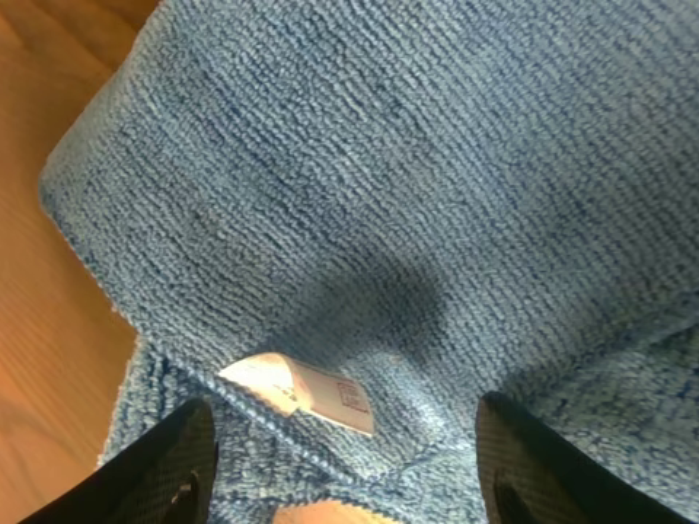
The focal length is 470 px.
Lining up the fingers on the tag means moving them 1.0 centimeters left and 0.3 centimeters up.
Lining up the fingers on the blue cloth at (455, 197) means moving them 2.5 centimeters right and 4.1 centimeters up.
The remaining forward travel before the fingers are even with the tag is 1.2 centimeters.
Measured from the camera, the blue cloth is 10.1 centimeters away.
